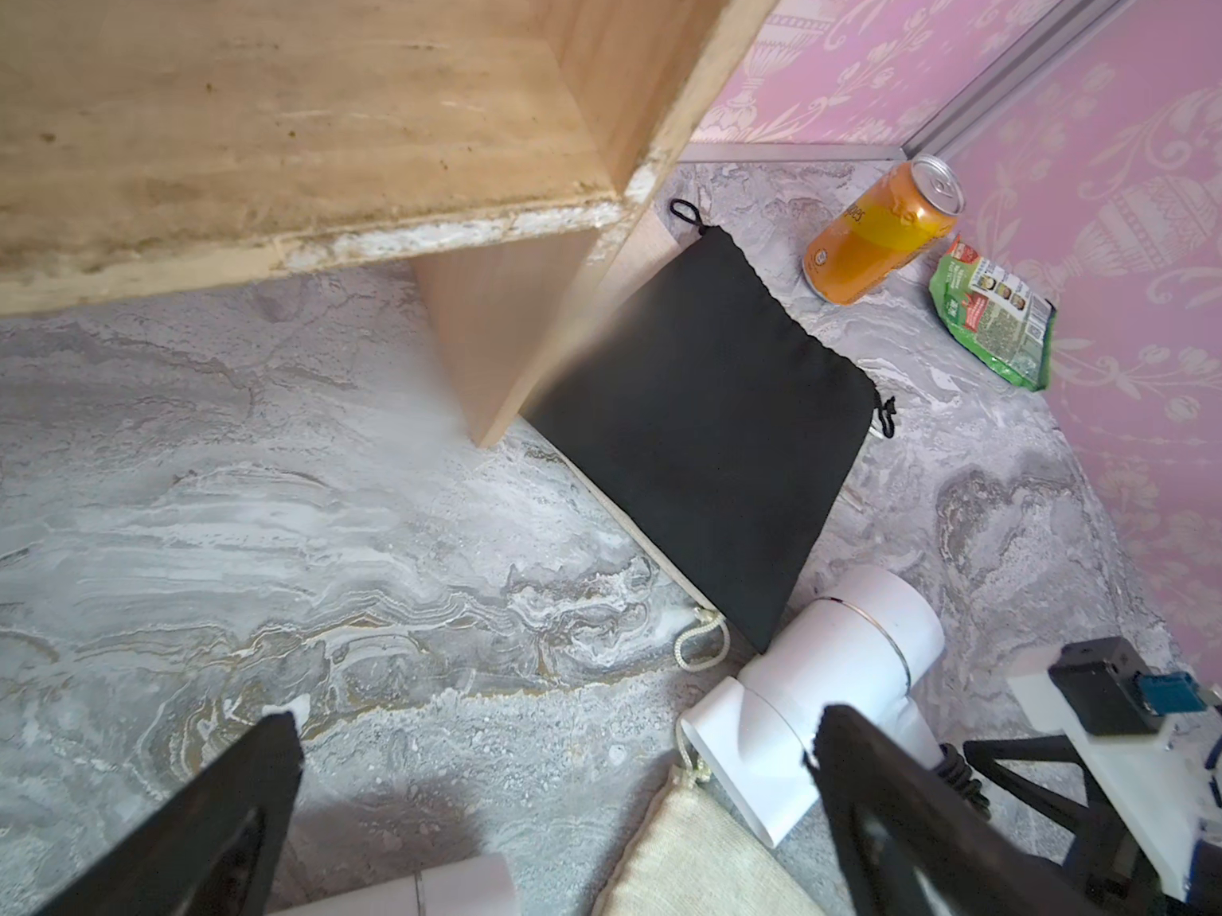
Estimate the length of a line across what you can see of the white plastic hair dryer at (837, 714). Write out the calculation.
True span: about 15.9 cm
Endpoints: (735, 802), (941, 627)
Span in pixels = sqrt((941 - 735)^2 + (802 - 627)^2) = 270 px
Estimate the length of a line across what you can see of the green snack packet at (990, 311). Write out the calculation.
True span: about 14.0 cm
Endpoints: (937, 267), (1048, 358)
Span in pixels = sqrt((1048 - 937)^2 + (358 - 267)^2) = 144 px
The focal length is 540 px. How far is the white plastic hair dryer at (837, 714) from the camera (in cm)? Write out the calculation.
Distance from the camera = focal length * true span / span in pixels = 540 * 15.9 / 270 = 31.8 cm
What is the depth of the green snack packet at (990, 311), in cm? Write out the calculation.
Distance from the camera = focal length * true span / span in pixels = 540 * 14.0 / 144 = 52.5 cm
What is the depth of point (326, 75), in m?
0.131
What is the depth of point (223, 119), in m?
0.118
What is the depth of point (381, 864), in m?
0.257
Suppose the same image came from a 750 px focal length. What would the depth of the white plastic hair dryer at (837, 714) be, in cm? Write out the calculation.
Distance from the camera = focal length * true span / span in pixels = 750 * 15.9 / 270 = 44.2 cm
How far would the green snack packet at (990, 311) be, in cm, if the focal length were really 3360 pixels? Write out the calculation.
Distance from the camera = focal length * true span / span in pixels = 3360 * 14.0 / 144 = 326.7 cm
